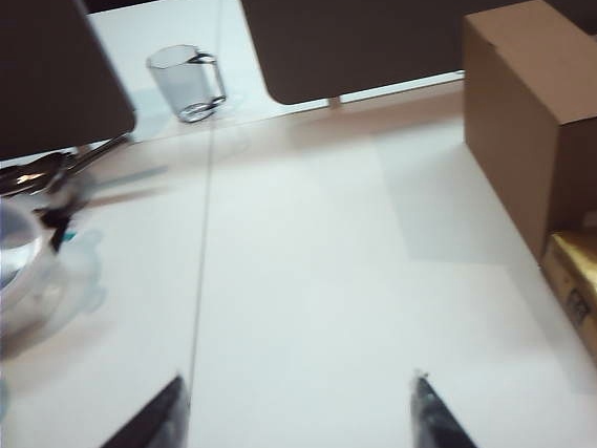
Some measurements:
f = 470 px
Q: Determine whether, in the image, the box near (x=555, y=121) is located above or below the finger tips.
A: above
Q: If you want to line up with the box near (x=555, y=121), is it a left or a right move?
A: right
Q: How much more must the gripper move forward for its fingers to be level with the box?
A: 0.30 metres
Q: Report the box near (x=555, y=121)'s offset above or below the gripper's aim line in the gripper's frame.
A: down by 0.05 metres
